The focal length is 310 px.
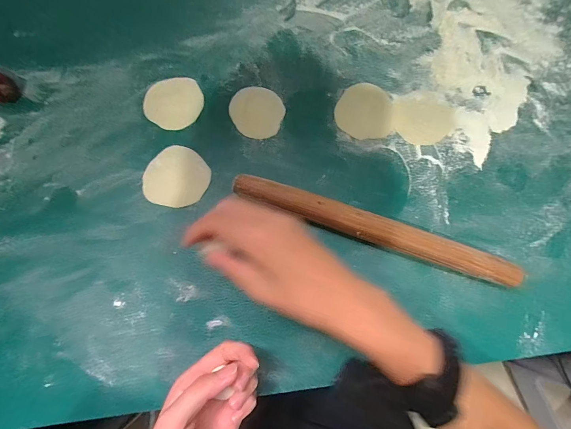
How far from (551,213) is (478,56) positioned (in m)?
0.190

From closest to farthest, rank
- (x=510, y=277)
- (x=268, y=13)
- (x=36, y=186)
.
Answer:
(x=510, y=277) < (x=36, y=186) < (x=268, y=13)

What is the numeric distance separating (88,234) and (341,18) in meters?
0.369

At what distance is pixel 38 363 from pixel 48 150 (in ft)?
0.708

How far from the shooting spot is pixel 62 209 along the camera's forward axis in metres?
0.326

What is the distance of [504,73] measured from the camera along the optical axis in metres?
0.349

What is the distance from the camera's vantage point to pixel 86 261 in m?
0.315

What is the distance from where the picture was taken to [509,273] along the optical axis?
0.932ft

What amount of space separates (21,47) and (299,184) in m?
0.358

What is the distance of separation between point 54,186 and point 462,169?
0.433 m

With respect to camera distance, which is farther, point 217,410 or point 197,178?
point 197,178

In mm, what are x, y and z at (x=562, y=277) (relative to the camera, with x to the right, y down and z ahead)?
(272, 62, 306)

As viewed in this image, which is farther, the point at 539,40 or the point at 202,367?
the point at 539,40

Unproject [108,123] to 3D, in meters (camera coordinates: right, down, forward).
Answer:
(-0.195, -0.100, 0.342)

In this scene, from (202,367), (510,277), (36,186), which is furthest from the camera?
(36,186)

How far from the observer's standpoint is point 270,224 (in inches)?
9.21

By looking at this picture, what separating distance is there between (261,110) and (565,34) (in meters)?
0.364

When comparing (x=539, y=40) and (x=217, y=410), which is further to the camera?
(x=539, y=40)

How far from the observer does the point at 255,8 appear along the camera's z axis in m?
0.372

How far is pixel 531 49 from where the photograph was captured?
35.7 cm

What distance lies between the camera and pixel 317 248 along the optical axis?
0.228 metres

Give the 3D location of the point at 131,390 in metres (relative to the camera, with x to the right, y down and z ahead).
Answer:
(-0.143, 0.164, 0.290)

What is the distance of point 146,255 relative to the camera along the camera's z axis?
1.035 ft
